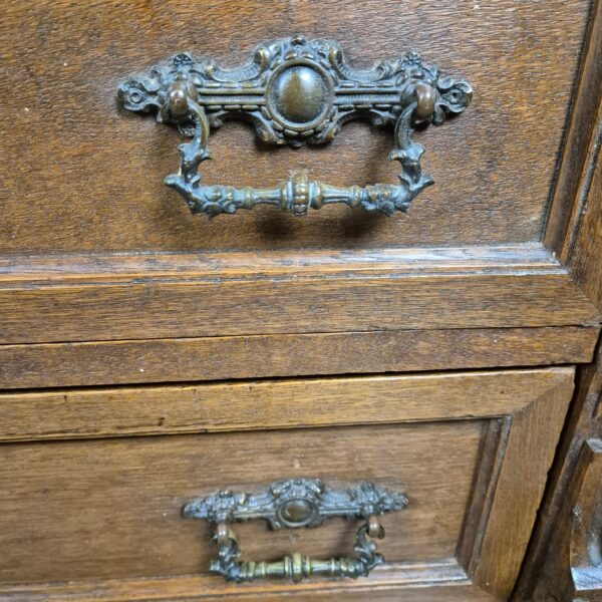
| the spot at pixel <464, 202> z-depth | 39 centimetres |
| camera range to the ornate metal backplate at <297, 117> | 36 centimetres |
| camera depth of the oval brass medallion at <299, 95> | 36 centimetres |
| camera-to-spot at pixel <229, 87> distance | 36 centimetres |
